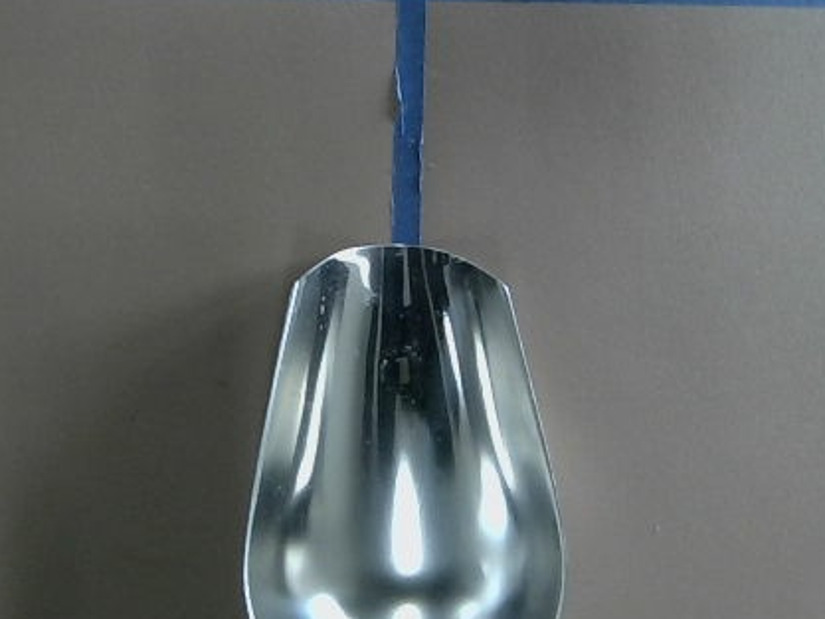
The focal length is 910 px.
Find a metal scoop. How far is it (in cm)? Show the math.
Pixel: (406, 536)
Edges: (256, 485), (552, 485)
Span in the image = 552 - 256 = 296 px
True span ≈ 9.4 cm
Distance from the camera = focal length × true span / span in the image = 910 × 9.4 / 296 = 28.9 cm
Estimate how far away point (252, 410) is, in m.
0.316
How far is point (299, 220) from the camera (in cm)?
31.6
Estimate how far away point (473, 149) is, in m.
0.316
